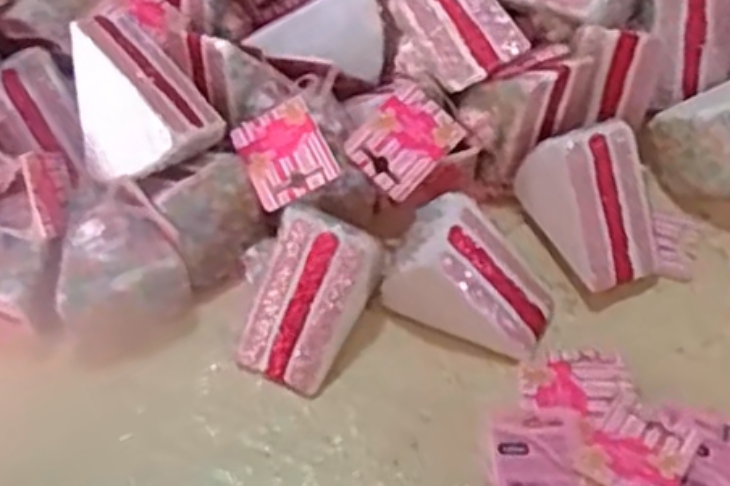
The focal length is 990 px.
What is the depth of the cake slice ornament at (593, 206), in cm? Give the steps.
Endpoints: (564, 134), (608, 290)
Actual span ≈ 9.0 cm
Span in pixels = √((608 − 564)² + (290 − 134)²) = 162 px
Depth = focal length × actual span ÷ span in pixels = 990 × 9.0 ÷ 162 = 55.0 cm
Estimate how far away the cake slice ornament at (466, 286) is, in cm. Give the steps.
Endpoints: (401, 240), (552, 315)
Actual span ≈ 9.1 cm
Span in pixels = √((552 − 401)² + (315 − 240)²) = 169 px
Depth = focal length × actual span ÷ span in pixels = 990 × 9.1 ÷ 169 = 53.3 cm
